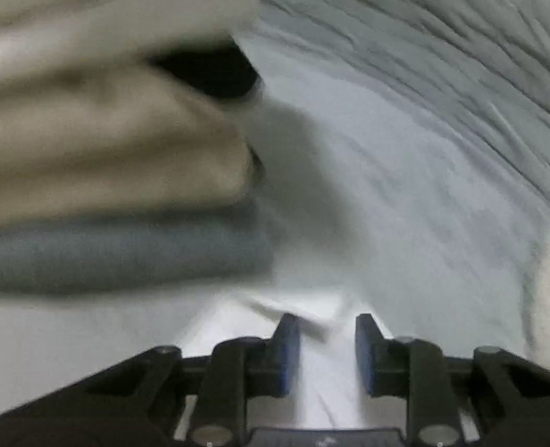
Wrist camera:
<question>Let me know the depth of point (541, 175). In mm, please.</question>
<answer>Roughly 327 millimetres</answer>
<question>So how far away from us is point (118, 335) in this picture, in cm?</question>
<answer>Roughly 15.2 centimetres</answer>
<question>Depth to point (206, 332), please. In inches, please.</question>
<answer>Roughly 6.5 inches</answer>
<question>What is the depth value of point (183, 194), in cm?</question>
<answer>Roughly 15.8 centimetres</answer>
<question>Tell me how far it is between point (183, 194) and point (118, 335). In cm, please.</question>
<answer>Roughly 6.6 centimetres</answer>
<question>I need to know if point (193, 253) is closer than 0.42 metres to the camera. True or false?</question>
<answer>True</answer>
